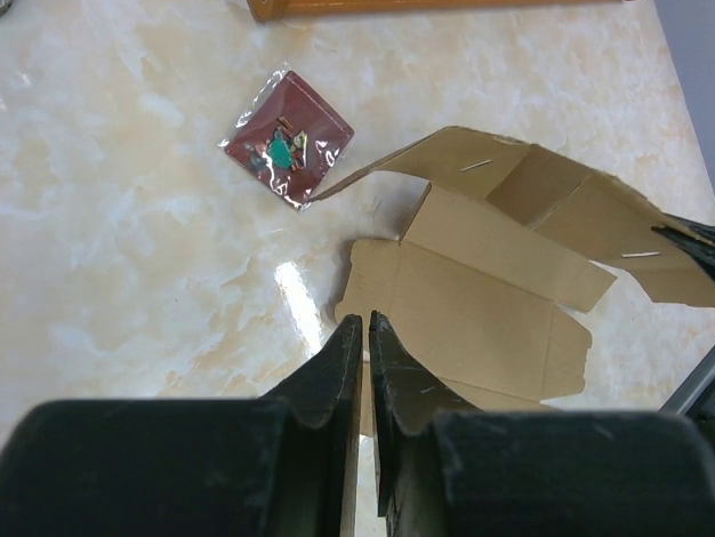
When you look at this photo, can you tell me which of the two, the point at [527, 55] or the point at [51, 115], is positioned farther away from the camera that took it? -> point at [527, 55]
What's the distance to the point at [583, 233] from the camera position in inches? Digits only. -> 11.2
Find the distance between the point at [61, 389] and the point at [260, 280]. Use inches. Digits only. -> 4.6
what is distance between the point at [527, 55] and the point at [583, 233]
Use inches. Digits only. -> 9.3
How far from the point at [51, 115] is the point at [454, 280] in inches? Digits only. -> 10.9
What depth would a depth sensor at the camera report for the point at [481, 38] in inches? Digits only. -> 15.7
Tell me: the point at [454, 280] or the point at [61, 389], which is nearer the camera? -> point at [61, 389]
